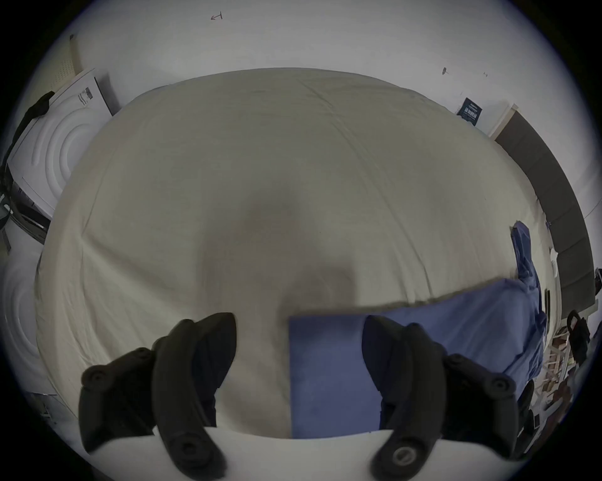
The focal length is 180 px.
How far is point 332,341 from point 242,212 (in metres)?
0.140

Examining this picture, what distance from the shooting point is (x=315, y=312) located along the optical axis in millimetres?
132

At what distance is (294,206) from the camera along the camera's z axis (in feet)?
0.557

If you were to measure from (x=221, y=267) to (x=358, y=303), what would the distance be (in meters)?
0.119

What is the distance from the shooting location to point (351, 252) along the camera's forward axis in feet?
0.511

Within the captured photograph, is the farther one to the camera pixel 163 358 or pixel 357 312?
pixel 357 312

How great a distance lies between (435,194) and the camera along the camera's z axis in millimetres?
201

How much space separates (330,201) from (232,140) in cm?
16.3

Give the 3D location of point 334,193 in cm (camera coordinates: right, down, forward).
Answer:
(3.5, -5.0, 18.1)

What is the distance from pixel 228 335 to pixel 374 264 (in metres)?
0.131

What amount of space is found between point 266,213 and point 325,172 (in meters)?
0.085

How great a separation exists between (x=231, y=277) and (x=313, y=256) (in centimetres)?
7.1

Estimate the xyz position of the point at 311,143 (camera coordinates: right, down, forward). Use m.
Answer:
(0.013, -0.130, 0.214)

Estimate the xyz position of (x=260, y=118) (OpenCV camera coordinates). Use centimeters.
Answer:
(-6.5, -19.8, 23.7)

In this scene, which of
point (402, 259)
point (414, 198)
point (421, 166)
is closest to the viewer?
point (402, 259)

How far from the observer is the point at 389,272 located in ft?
0.494

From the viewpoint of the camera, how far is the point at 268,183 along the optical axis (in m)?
0.180

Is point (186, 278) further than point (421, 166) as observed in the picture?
No

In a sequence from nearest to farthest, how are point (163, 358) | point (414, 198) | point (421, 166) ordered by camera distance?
point (163, 358)
point (414, 198)
point (421, 166)

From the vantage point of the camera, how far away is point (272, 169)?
188 mm

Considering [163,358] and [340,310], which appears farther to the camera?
[340,310]

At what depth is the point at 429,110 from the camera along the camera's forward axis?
1.264ft

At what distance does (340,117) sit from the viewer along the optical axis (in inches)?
10.08
